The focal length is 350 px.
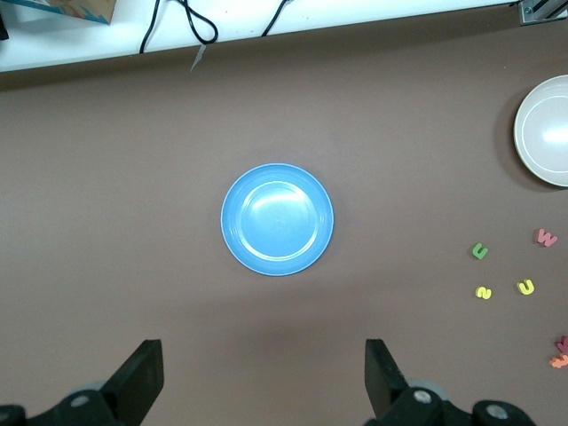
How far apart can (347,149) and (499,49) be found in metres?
0.334

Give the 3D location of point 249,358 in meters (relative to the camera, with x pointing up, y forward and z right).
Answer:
(-0.257, 0.625, -0.067)

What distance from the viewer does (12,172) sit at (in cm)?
62.8

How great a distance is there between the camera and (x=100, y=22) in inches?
24.80

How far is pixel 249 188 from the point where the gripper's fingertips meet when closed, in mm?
467

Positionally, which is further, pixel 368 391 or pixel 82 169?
pixel 82 169

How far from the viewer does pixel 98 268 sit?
62.6cm

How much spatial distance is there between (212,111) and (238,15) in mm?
186

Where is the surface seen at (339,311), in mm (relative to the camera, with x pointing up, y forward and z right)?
(-172, 624, 96)

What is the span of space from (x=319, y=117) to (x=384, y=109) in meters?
0.119

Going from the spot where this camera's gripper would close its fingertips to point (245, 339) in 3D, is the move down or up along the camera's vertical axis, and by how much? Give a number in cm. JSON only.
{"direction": "down", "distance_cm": 16.1}

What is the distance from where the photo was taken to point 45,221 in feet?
2.057

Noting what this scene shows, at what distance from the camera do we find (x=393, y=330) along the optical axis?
0.623m

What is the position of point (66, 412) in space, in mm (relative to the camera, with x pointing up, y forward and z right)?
(-56, 99, -64)

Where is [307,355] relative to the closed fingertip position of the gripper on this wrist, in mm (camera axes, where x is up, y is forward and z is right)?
(-189, 460, 48)

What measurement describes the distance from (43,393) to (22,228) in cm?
30.5

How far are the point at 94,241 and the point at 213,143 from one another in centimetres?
28.3

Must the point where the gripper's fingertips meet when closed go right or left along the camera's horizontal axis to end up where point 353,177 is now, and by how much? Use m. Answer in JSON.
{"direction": "right", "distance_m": 0.132}

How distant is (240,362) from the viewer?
2.050 feet

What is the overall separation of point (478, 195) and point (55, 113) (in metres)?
0.791

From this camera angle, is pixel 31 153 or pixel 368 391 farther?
pixel 31 153

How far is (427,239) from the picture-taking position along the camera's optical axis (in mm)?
623

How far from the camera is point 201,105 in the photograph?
2.055ft

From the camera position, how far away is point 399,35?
624 mm

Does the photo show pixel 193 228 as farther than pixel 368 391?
Yes
